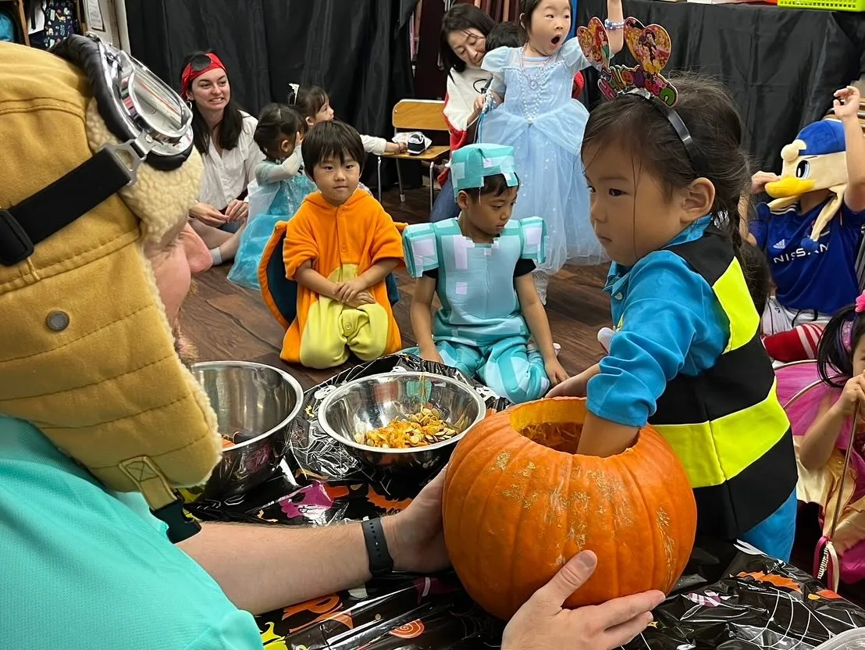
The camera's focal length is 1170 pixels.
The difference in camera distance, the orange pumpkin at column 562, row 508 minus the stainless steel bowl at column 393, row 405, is -0.5 m.
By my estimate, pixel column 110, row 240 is 1.1 m from the camera.
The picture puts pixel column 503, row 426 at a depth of 1.5 m.
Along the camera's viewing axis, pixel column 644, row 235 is 1.5 m out.
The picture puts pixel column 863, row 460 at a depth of 2.1 m.
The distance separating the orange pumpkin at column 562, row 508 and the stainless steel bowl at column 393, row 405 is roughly 0.6 m.
